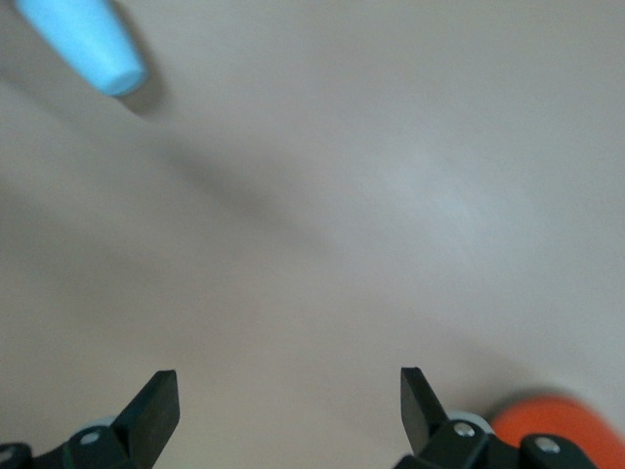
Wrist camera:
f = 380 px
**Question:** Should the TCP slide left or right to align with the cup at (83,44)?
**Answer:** left

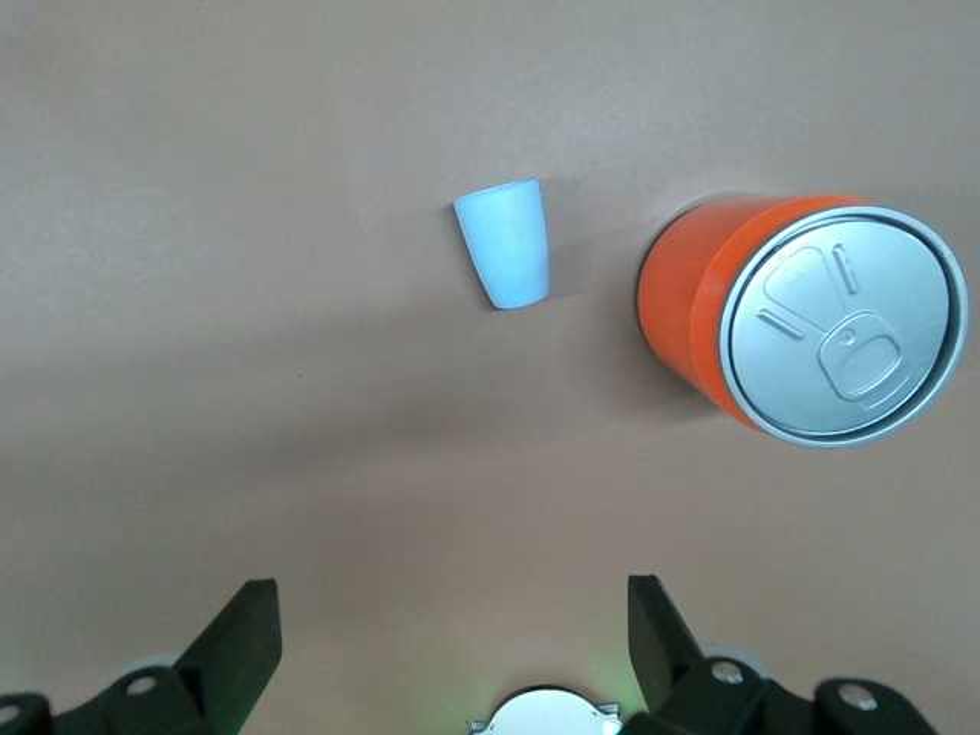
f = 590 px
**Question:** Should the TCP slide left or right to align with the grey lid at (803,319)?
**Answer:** right

